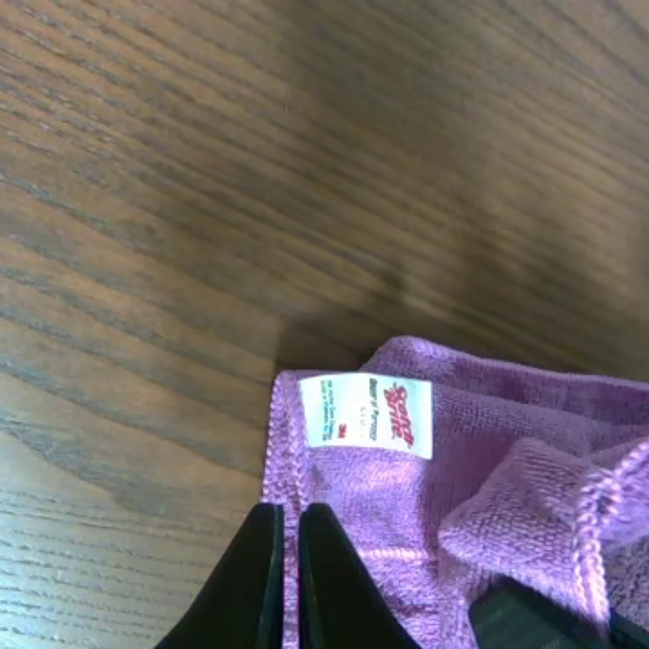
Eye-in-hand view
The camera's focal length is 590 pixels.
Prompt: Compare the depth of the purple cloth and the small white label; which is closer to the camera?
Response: the purple cloth

